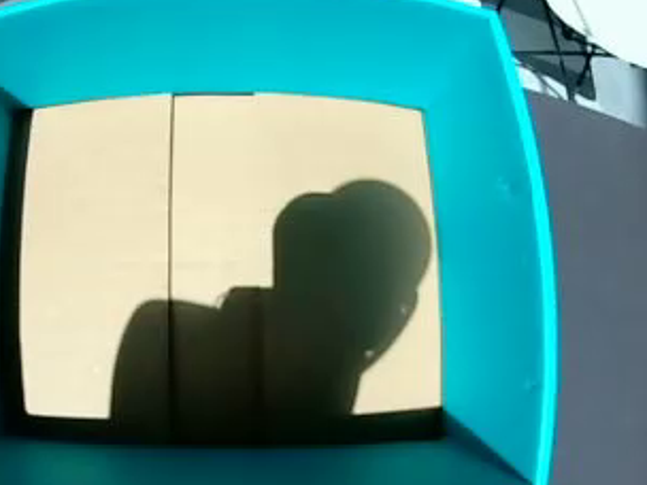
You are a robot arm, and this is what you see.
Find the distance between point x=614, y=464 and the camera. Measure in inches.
Roughly 14.8 in from the viewpoint.

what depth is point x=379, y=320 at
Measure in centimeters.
The depth is 34.4 cm.

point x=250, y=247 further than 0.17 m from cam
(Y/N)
Y

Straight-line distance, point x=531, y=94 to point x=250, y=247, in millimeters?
I get 343 mm.

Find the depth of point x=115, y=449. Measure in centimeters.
The depth is 27.1 cm.

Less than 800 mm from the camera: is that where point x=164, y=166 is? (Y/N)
Y

